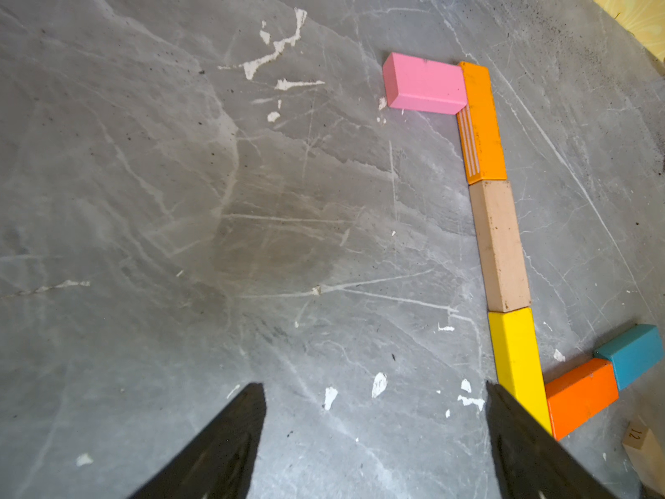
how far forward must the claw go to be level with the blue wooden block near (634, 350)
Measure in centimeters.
About 12.1 centimeters, forward only.
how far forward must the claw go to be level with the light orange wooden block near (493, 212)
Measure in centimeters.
About 12.6 centimeters, forward only.
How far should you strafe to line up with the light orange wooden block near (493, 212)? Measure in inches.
Roughly 3.5 inches right for the light orange wooden block near (493, 212).
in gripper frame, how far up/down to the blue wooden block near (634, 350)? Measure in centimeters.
For the arm to point straight at the blue wooden block near (634, 350), its up/down shift in gripper coordinates is 10.9 centimeters down.
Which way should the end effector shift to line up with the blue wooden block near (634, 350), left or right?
Right, I think.
